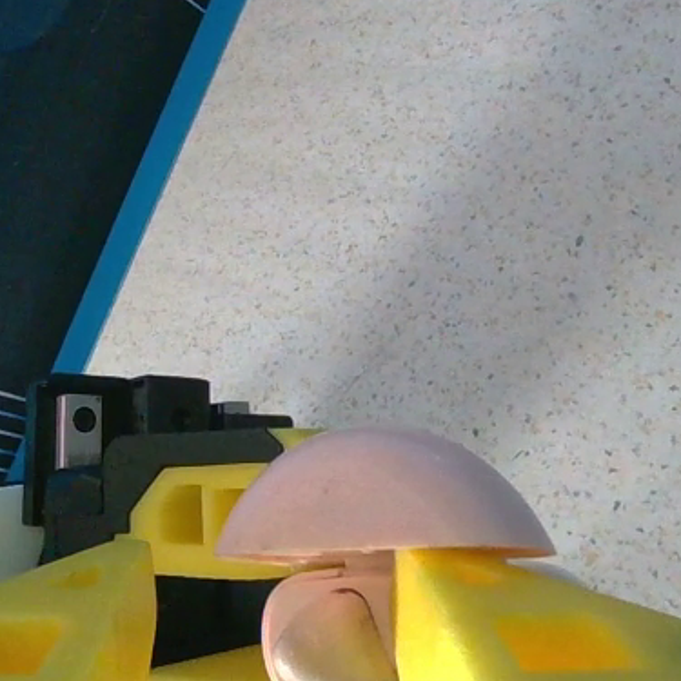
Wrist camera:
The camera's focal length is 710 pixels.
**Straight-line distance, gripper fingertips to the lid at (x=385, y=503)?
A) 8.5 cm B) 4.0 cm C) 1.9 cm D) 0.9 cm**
C

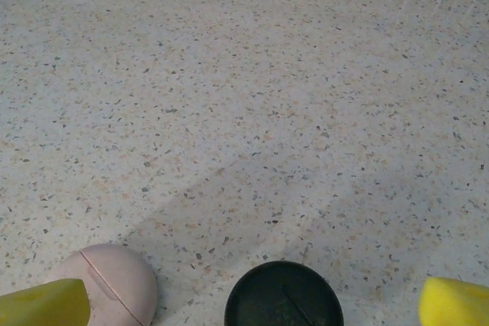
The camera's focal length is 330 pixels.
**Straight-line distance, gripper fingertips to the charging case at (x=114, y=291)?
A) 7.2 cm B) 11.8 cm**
A

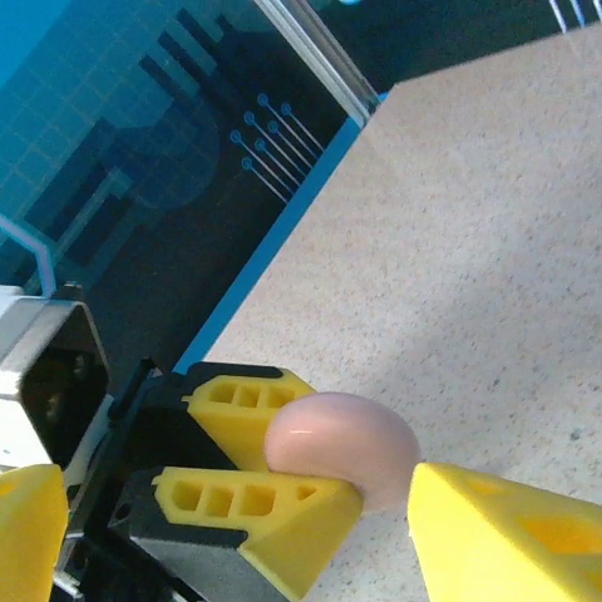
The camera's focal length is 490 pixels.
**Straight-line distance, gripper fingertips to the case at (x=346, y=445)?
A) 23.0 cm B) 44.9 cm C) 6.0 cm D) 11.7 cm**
C

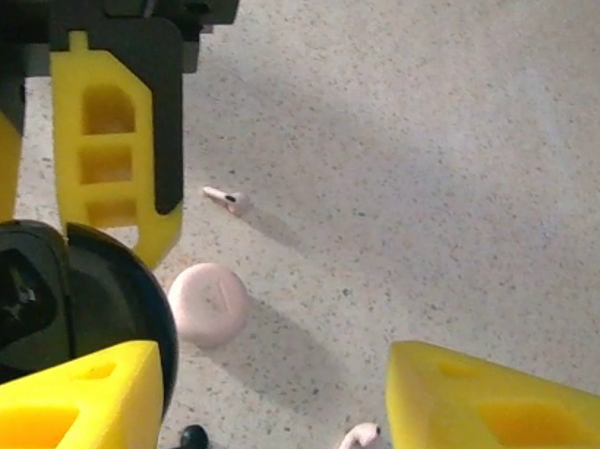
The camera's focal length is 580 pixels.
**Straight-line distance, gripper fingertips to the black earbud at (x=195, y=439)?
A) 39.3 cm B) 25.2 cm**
B

